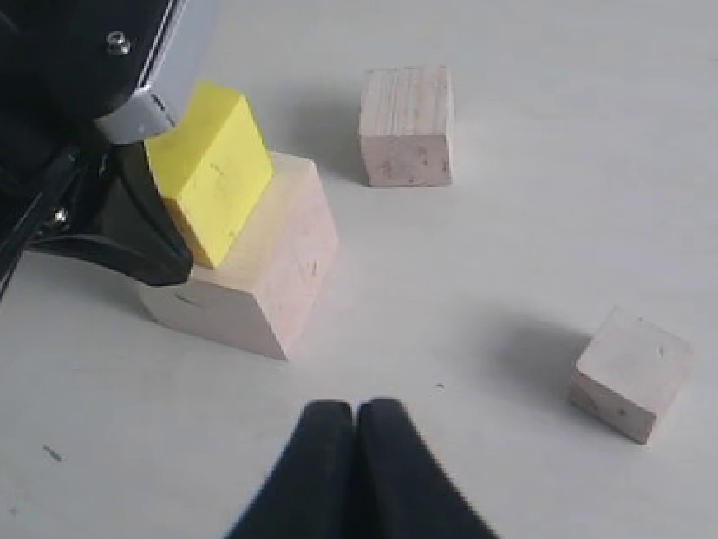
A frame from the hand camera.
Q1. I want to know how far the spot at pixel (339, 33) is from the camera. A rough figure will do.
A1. About 58cm

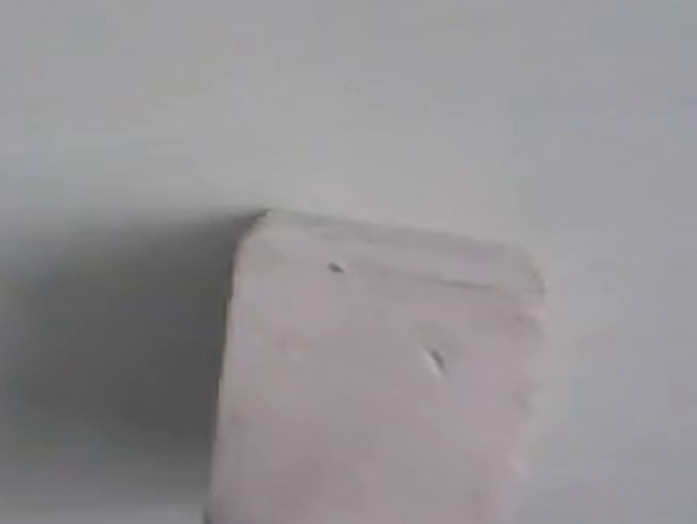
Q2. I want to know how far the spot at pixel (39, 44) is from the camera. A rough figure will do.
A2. About 20cm

